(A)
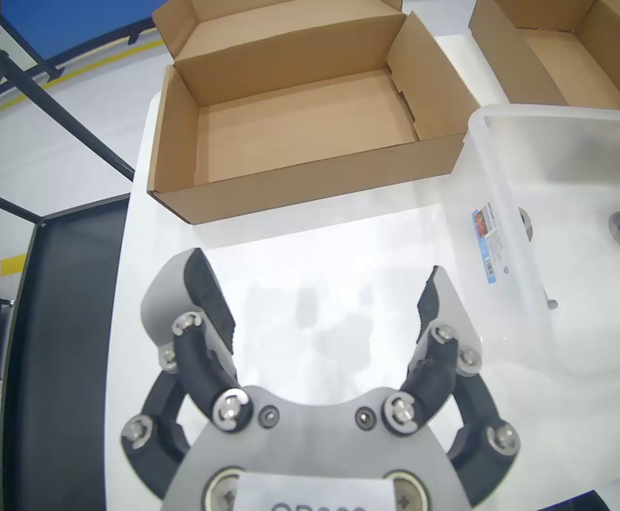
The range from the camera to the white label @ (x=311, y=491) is 4.8 cm.
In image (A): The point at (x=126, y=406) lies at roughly 21.7 cm from the camera.
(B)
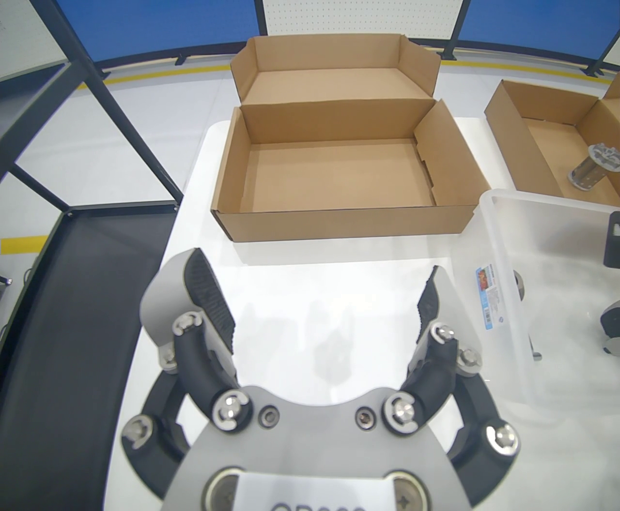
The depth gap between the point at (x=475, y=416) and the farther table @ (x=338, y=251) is 23.3 cm.
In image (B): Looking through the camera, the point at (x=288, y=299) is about 27.6 cm away.
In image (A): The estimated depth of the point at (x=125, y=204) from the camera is 47.1 cm.
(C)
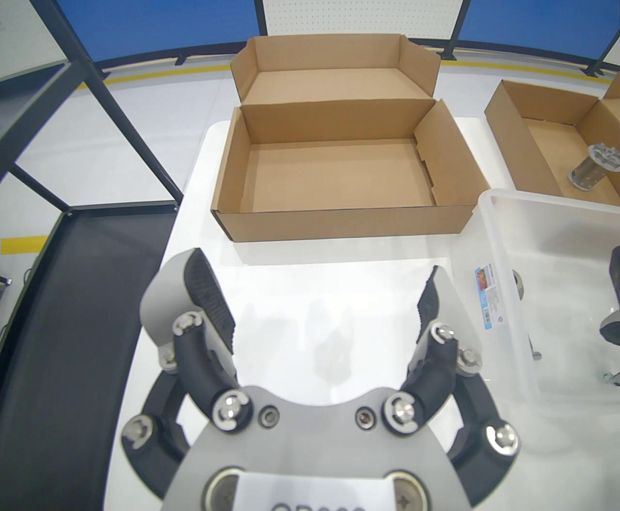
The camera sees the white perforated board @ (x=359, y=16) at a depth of 138.0 cm.
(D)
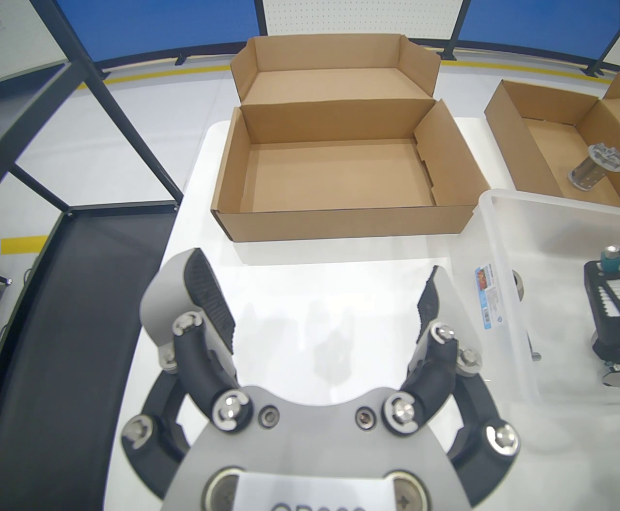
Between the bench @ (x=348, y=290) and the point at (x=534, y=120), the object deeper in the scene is the point at (x=534, y=120).
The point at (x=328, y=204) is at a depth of 33.6 cm.
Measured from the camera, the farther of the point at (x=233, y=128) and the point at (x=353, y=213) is the point at (x=233, y=128).
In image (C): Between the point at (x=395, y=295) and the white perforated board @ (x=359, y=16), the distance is 195.7 cm.
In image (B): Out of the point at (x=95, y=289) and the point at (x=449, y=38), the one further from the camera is the point at (x=449, y=38).
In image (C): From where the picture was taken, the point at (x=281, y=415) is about 6.2 cm away.
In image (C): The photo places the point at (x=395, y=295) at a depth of 27.4 cm.
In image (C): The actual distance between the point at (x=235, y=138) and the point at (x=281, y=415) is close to 34.0 cm.
